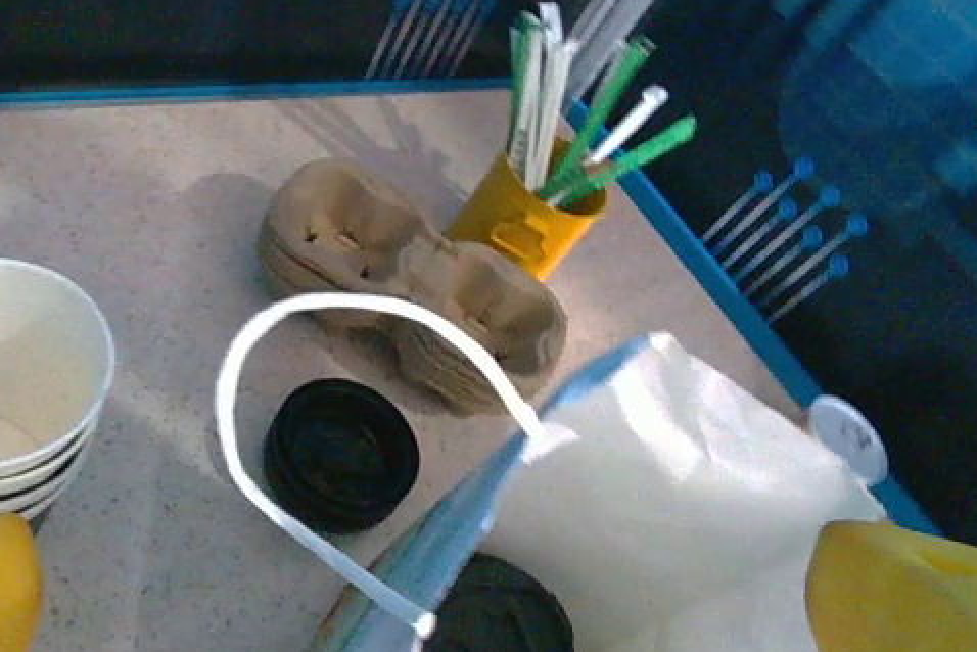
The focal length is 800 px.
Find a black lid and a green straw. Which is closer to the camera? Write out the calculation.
Black lid: pixel (342, 446), depth: about 48.1 cm
Green straw: pixel (679, 133), depth: about 59.8 cm
Comparison: 48.1 < 59.8
Answer: black lid
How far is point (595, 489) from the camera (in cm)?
31.5
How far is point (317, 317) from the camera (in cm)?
56.7
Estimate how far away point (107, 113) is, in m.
0.61
